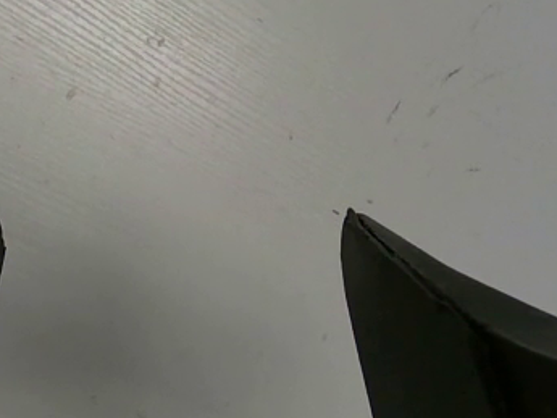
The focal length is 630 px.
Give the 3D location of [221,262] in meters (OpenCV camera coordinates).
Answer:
(-0.033, 0.030, 0.363)

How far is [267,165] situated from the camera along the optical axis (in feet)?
1.194

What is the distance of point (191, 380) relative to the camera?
14.45 inches

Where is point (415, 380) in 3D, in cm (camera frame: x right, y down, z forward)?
(2.1, 2.7, 10.6)

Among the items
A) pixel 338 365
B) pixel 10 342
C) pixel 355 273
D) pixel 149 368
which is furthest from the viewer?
pixel 338 365

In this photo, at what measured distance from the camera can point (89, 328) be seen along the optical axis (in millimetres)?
346

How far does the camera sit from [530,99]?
408 mm

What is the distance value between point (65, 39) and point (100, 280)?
0.133 meters

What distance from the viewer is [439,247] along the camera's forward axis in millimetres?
403

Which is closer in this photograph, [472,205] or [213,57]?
[213,57]

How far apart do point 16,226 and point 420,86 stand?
0.246 m

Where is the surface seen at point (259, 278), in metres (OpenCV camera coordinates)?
(-0.012, 0.040, 0.371)

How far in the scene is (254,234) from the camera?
1.204 feet

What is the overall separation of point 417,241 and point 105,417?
209 millimetres

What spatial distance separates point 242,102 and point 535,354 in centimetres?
29.5

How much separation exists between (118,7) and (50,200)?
11.1 centimetres

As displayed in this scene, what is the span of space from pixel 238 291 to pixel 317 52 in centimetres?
14.5

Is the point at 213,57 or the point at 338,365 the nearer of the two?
the point at 213,57

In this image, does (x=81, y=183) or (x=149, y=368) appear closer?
(x=81, y=183)

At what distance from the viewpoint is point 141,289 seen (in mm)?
352

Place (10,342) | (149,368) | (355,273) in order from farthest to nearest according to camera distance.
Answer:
(149,368) → (10,342) → (355,273)

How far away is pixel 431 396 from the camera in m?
0.099

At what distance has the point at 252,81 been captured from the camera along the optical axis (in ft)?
1.165
